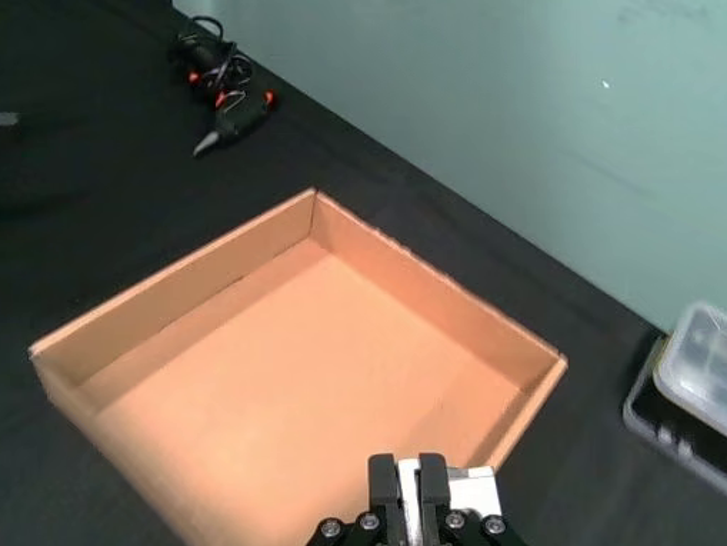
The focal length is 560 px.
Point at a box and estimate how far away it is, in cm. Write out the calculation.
Position in the image: (299, 349)
Edge pixels: (132, 483), (460, 289)
Apparent size = √((460 - 132)² + (483 - 289)²) = 381 px
Physical size ≈ 21.2 cm
Distance from the camera = focal length · physical size / apparent size = 560 · 21.2 / 381 = 31.2 cm
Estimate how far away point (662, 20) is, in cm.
56.6
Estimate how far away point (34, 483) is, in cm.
26.1
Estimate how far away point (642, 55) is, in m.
0.592
